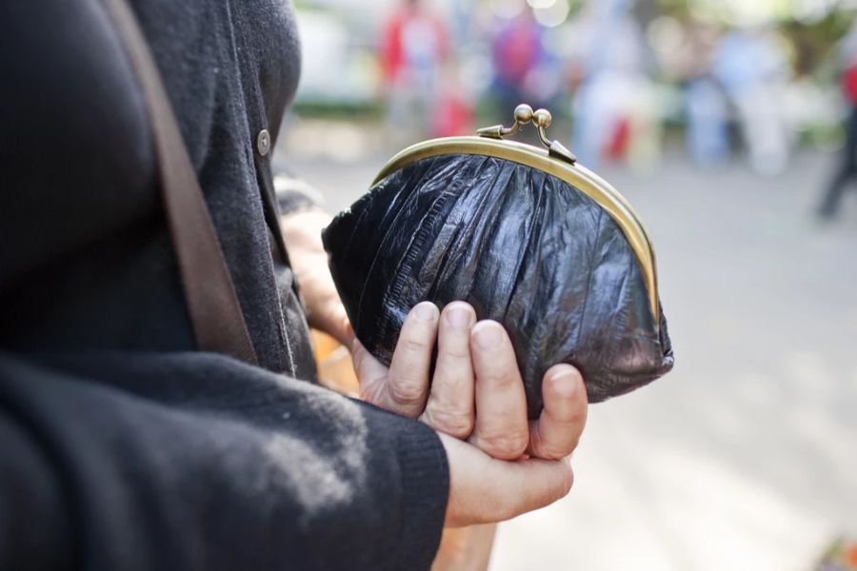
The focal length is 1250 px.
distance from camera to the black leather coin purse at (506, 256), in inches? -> Around 18.9in.
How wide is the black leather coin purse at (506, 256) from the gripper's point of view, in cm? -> I'd say 12.5cm.
